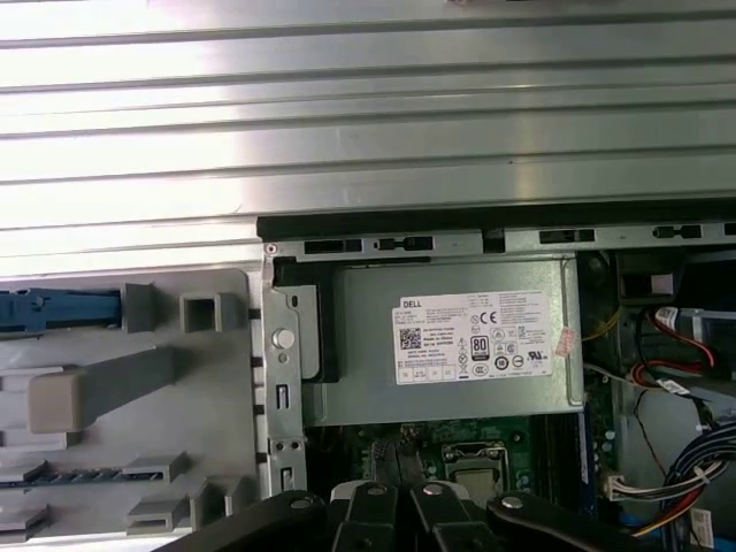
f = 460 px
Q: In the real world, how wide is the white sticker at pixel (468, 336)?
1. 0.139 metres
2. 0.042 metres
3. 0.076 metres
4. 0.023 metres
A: 2
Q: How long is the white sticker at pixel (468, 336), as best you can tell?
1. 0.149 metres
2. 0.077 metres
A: 2
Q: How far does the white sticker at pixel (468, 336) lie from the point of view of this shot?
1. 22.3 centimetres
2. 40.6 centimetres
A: 1
